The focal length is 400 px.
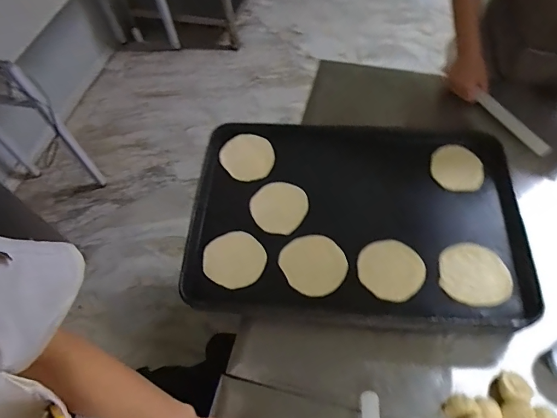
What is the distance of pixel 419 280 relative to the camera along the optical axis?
0.675 meters

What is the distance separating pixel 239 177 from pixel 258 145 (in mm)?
79

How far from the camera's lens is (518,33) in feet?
2.960

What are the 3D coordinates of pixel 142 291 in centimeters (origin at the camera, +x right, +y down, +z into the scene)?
(-49.0, 29.7, 143.1)

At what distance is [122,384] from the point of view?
46.6cm

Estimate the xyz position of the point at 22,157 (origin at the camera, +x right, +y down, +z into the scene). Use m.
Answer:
(-1.019, -0.203, 1.580)

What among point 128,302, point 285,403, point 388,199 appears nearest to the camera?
point 285,403

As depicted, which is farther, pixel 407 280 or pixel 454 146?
pixel 454 146

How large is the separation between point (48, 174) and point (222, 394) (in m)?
1.396

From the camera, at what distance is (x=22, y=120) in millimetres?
1384

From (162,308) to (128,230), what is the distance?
14.22 inches

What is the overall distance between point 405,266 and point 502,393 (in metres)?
0.233

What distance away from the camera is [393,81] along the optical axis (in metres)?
0.965

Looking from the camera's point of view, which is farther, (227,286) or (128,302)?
(128,302)

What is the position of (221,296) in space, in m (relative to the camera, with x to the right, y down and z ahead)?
(-0.095, 0.146, 0.659)

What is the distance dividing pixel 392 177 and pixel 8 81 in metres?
1.106

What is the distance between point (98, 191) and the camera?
1.628 meters

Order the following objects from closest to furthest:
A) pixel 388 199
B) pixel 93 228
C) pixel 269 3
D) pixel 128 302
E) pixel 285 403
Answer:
pixel 285 403 → pixel 388 199 → pixel 128 302 → pixel 93 228 → pixel 269 3

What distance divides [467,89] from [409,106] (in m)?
0.139

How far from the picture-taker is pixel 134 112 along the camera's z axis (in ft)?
5.917

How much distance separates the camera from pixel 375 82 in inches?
37.89

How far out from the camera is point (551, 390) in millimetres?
626

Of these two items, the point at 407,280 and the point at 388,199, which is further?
the point at 388,199
